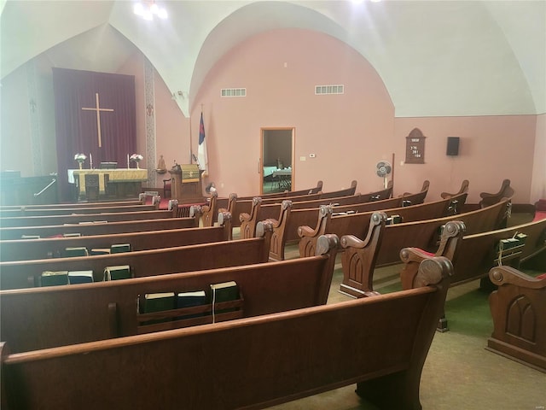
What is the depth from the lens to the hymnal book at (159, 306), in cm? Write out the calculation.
Edges: (139, 308), (174, 308)
Physical size across the line of sight ≈ 16.4 cm
Size in pixels = 174 - 139 = 35 px
Focal length ≈ 390 px
Depth = focal length · physical size / size in pixels = 390 · 16.4 / 35 = 182.7 cm
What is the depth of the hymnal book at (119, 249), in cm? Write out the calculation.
Edges: (110, 249), (130, 247)
Physical size across the line of sight ≈ 14.3 cm
Size in pixels = √((130 - 110)² + (249 - 247)²) = 20 px
Depth = focal length · physical size / size in pixels = 390 · 14.3 / 20 = 278.9 cm
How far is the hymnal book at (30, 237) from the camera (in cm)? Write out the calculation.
Edges: (21, 237), (40, 237)
Physical size across the line of sight ≈ 15.3 cm
Size in pixels = 40 - 21 = 19 px
Depth = focal length · physical size / size in pixels = 390 · 15.3 / 19 = 314.1 cm
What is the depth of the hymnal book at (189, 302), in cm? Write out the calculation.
Edges: (176, 303), (206, 303)
Physical size across the line of sight ≈ 14.3 cm
Size in pixels = 206 - 176 = 30 px
Depth = focal length · physical size / size in pixels = 390 · 14.3 / 30 = 185.9 cm
